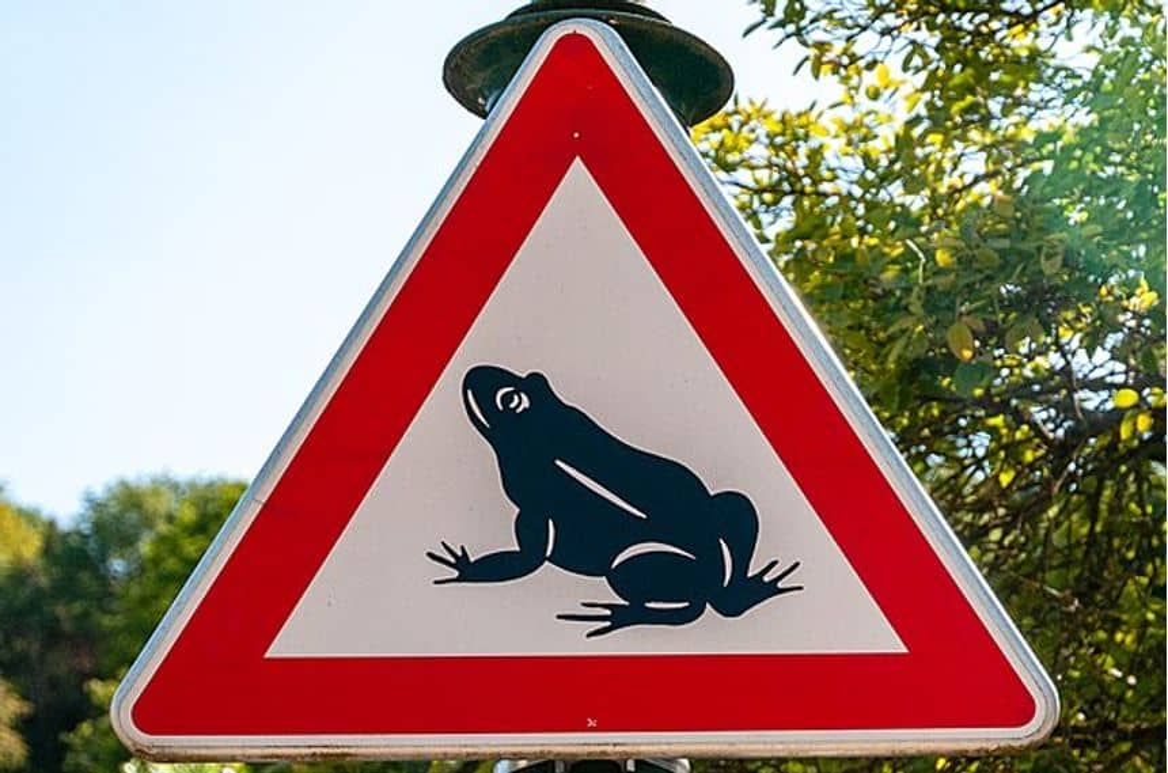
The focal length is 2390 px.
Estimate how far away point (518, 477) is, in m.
2.192
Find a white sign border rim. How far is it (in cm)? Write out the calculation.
Pixel: (599, 739)
Opposite edges: (212, 542), (932, 501)
Apparent size = sqrt((932 - 212)**2 + (542 - 501)**2) = 721 px
Real size ~ 66.0 cm
Distance from the camera = focal length * real size / apparent size = 2390 * 66.0 / 721 = 218.8 cm
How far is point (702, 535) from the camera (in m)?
2.163
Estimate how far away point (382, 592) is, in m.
2.176
